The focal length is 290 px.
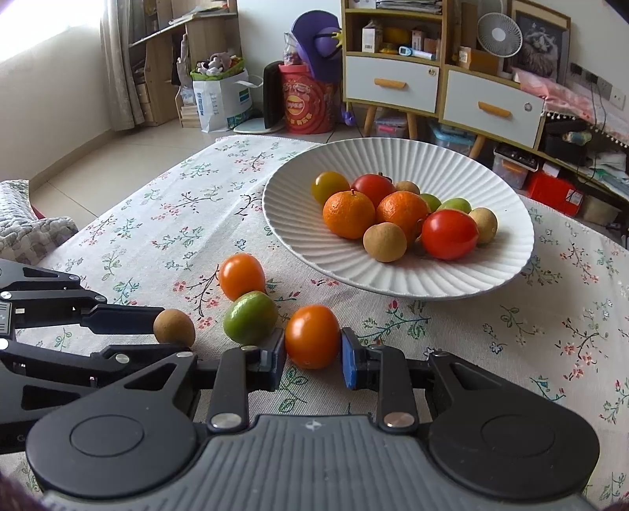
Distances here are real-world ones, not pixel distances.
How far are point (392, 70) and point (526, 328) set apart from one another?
1023 millimetres

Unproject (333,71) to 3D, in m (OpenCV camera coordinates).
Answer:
(0.091, -0.821, 1.031)

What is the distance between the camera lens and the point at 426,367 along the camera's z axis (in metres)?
0.085

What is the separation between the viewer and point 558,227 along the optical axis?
0.757 ft

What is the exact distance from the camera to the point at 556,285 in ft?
0.607

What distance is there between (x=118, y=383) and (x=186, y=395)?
0.065 feet

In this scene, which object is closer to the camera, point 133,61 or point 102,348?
point 102,348

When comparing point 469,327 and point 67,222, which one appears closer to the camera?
point 469,327

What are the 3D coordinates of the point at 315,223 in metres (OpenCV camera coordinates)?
(0.003, -0.032, 0.211)

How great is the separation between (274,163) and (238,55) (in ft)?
5.157

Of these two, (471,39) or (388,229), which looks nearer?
(388,229)

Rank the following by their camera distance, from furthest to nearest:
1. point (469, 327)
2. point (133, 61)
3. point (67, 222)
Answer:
point (133, 61), point (67, 222), point (469, 327)

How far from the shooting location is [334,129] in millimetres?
1263

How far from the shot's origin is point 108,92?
1489 mm

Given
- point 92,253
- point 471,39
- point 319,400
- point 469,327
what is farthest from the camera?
point 471,39

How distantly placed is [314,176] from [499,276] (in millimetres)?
172

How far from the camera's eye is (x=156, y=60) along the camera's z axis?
1.427 meters

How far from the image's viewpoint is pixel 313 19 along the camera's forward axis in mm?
888

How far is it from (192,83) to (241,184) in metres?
1.450

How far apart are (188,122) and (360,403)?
6.060ft

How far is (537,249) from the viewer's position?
0.216 m

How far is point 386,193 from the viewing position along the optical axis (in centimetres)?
21.6

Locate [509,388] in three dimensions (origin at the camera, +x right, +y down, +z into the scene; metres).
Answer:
(0.052, 0.032, 0.059)
